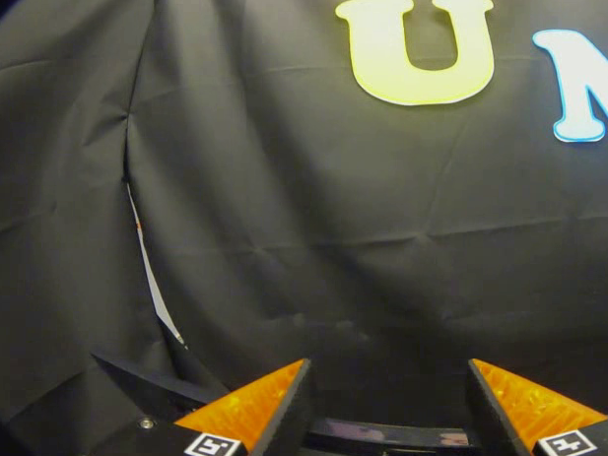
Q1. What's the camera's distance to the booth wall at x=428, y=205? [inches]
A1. The depth at the booth wall at x=428, y=205 is 21.6 in.

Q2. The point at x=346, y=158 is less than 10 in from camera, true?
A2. no

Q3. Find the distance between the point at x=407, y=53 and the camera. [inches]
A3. The range from the camera to the point at x=407, y=53 is 20.4 in.

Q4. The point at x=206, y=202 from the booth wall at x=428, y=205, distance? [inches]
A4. A straight line from the point at x=206, y=202 to the booth wall at x=428, y=205 would be 16.4 in long.

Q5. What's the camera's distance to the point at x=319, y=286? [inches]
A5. The distance between the lens and the point at x=319, y=286 is 24.3 in.

